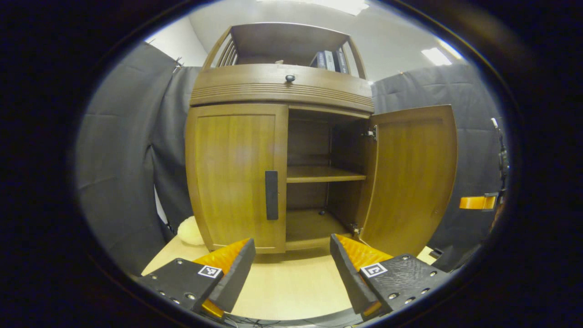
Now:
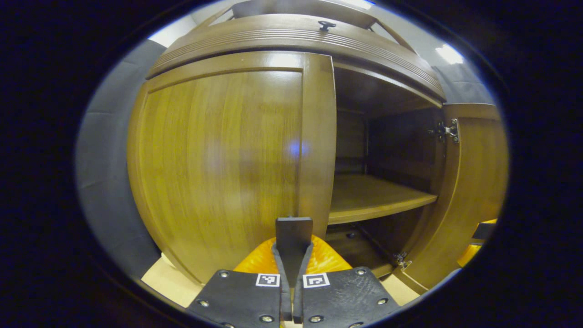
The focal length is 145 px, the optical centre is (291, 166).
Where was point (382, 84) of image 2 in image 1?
[326, 113]
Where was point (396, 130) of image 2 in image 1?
[346, 134]
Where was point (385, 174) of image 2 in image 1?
[341, 165]
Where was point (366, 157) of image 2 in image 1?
[331, 154]
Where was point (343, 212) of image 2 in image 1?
[298, 177]
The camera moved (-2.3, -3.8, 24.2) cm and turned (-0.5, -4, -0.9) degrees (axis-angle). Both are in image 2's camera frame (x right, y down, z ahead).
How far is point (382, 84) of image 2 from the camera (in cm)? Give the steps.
In image 1: (326, 113)
Lens distortion: too large to triangulate
Depth by eye ≈ 16.8 cm
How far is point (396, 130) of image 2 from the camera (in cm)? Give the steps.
In image 1: (346, 134)
Lens distortion: too large to triangulate
Depth by eye ≈ 34.5 cm
